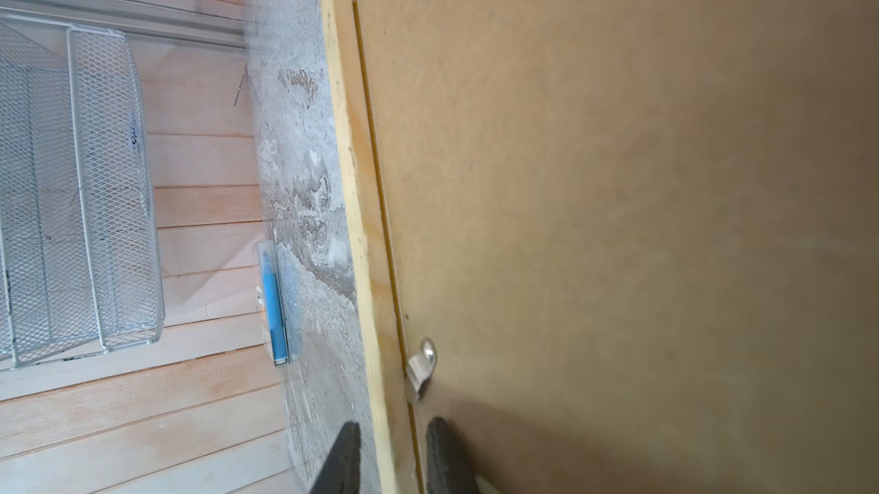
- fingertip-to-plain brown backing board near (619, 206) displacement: right 0.03 m; up 0.07 m; back 0.02 m
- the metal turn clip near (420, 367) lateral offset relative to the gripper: right 0.01 m
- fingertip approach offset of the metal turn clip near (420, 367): 0.01 m
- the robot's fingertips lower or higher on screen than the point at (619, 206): lower
